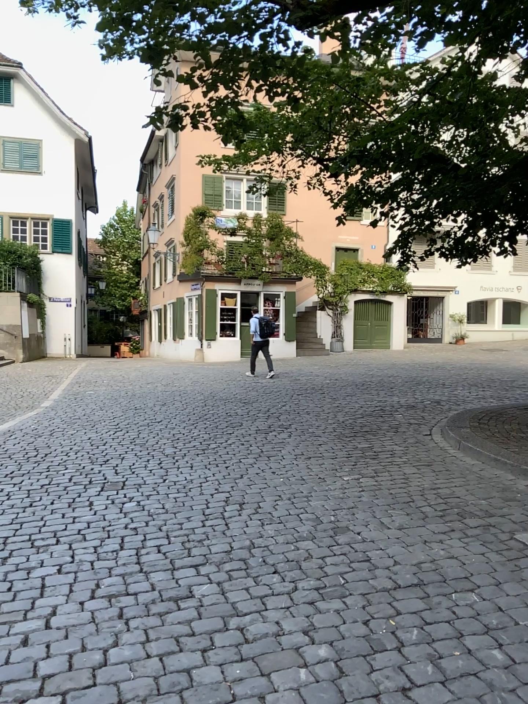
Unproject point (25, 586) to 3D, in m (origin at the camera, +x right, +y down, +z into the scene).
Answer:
(-1.28, 1.26, 3.12)

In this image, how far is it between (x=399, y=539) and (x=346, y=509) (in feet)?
2.01

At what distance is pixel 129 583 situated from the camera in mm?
3135

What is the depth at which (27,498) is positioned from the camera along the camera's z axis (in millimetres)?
4531

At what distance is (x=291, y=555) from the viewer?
3461 mm

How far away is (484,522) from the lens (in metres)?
3.95

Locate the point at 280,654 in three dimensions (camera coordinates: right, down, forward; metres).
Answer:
(0.06, 1.28, 2.46)

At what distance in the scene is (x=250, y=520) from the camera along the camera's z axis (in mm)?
4070

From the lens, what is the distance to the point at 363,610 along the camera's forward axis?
9.23 ft

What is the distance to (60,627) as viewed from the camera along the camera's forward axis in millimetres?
2701

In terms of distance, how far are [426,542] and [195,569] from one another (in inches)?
56.8

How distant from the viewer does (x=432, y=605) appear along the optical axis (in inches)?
113

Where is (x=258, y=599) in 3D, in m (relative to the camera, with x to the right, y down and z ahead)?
(-0.03, 1.25, 2.93)

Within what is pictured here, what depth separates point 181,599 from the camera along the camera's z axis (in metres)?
2.95
